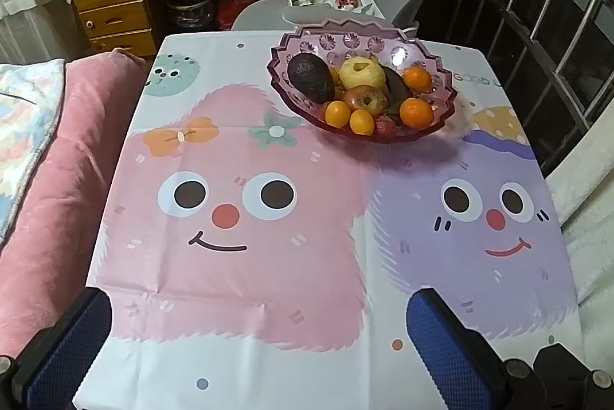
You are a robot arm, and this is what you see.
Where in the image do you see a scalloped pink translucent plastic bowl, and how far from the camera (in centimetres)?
[440, 116], 41.2cm
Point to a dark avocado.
[309, 77]
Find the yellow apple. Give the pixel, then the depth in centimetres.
[363, 73], 47.0cm
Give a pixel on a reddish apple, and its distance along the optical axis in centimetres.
[365, 101], 44.3cm
